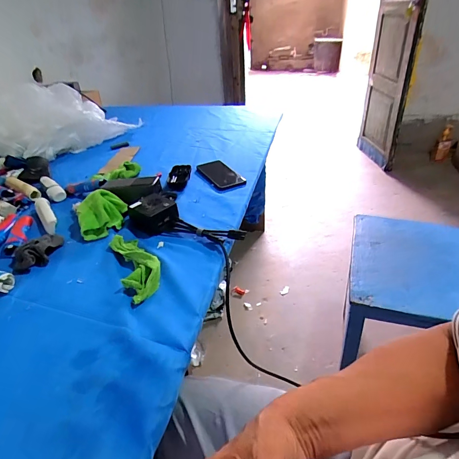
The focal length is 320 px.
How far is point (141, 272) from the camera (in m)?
0.535
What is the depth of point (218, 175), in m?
0.857
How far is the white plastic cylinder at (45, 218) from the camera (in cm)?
70.7
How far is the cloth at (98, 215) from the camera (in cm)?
66.4
